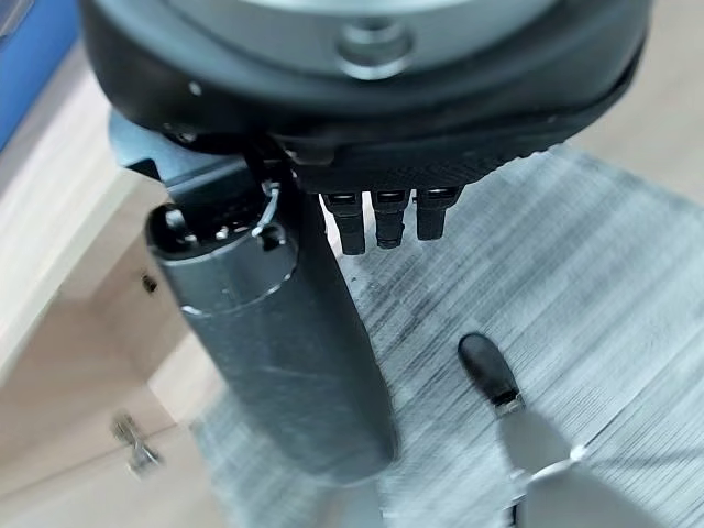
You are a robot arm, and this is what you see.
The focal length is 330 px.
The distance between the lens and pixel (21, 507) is 37 centimeters.
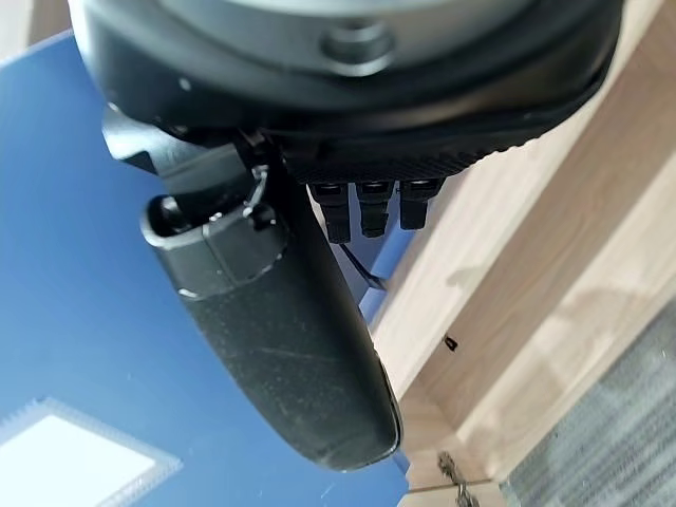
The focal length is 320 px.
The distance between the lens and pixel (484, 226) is 33 centimeters.
